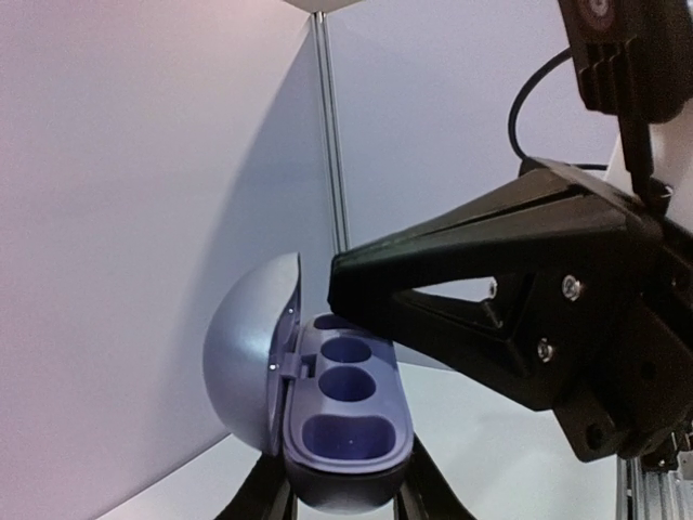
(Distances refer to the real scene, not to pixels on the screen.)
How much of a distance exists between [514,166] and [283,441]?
778mm

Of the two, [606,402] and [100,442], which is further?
[100,442]

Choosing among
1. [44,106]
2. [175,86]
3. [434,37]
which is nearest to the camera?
[44,106]

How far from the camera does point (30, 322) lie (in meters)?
0.37

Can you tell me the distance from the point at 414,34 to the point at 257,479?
907mm

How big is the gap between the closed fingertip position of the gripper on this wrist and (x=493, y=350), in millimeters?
49

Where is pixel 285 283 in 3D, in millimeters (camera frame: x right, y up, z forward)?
(-15, -7, 91)

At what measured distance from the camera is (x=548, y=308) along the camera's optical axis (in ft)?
0.28

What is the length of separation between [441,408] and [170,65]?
835mm

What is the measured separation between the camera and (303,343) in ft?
0.31

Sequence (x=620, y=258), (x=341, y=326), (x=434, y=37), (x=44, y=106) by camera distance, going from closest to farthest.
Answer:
1. (x=620, y=258)
2. (x=341, y=326)
3. (x=44, y=106)
4. (x=434, y=37)

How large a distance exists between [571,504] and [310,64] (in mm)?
1067

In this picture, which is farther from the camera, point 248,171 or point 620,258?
point 248,171

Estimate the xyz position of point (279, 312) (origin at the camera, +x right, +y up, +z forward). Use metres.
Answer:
(-0.014, -0.013, 0.082)

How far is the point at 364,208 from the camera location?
37.06 inches

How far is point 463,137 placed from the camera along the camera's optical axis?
757mm

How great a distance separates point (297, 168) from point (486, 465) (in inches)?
28.75

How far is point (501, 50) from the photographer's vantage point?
656 millimetres

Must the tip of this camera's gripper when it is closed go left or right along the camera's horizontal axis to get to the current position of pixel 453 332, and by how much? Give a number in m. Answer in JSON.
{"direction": "right", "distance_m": 0.030}

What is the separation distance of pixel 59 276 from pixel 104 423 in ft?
0.79

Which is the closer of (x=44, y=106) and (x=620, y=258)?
(x=620, y=258)

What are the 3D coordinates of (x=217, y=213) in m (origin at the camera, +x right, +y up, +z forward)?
(-0.235, 0.076, 0.655)

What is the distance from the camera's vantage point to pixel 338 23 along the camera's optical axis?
0.84 metres

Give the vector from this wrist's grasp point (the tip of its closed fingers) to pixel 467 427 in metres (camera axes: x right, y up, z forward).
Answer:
(0.237, -0.278, 0.534)

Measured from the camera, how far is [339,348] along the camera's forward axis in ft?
0.32

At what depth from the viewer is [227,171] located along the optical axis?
67.1 cm

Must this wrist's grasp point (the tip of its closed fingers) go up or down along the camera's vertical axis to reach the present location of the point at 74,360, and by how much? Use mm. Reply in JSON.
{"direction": "down", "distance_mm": 102}
